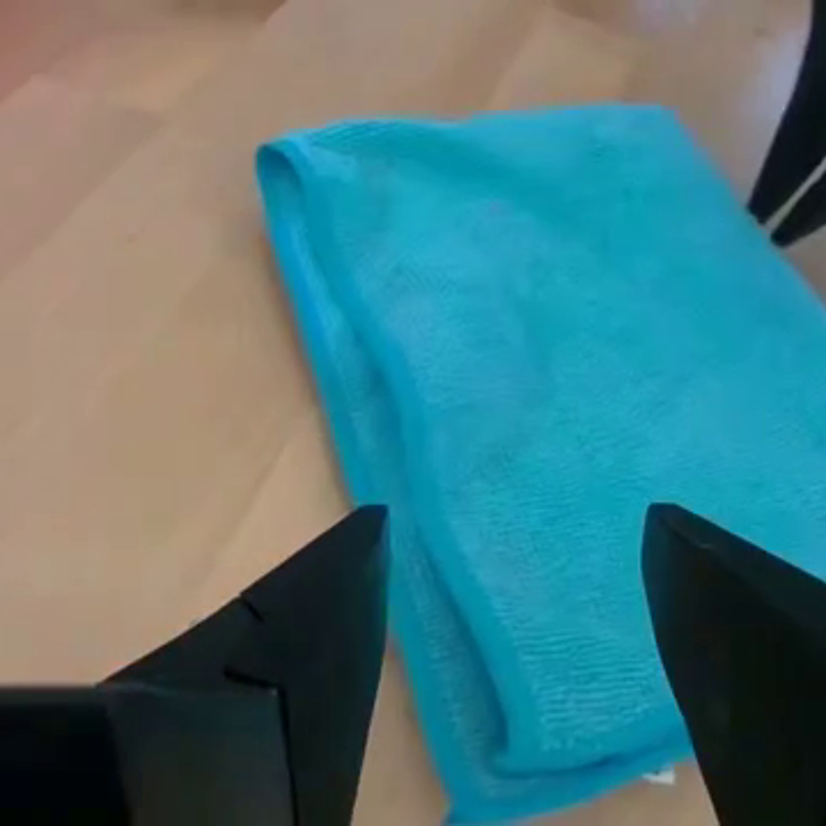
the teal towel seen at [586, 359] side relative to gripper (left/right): right
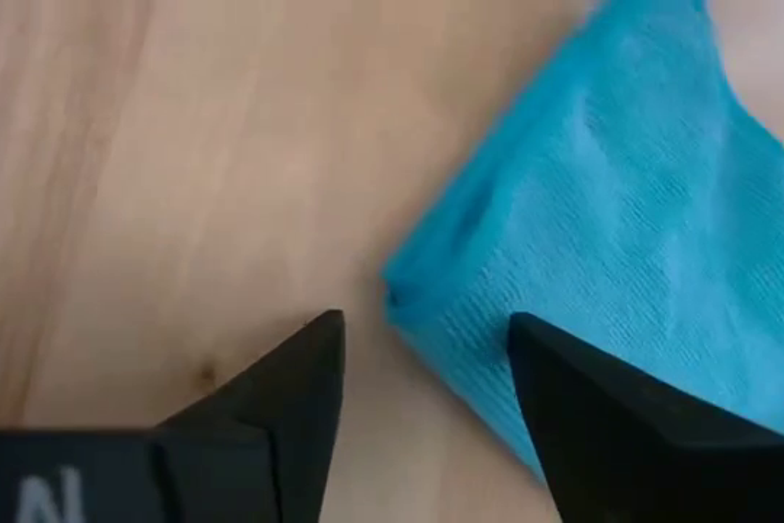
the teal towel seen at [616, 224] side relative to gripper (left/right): right
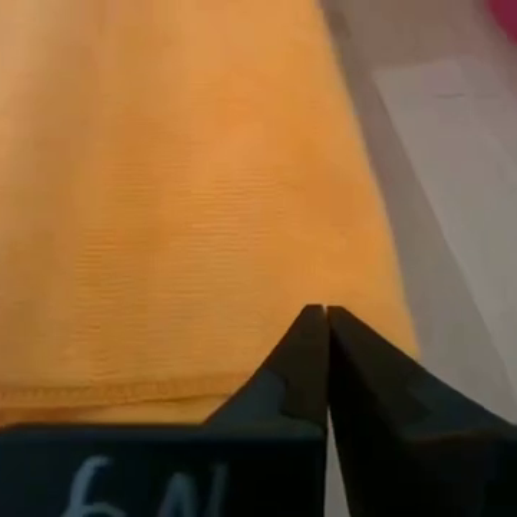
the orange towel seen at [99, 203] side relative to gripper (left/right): left
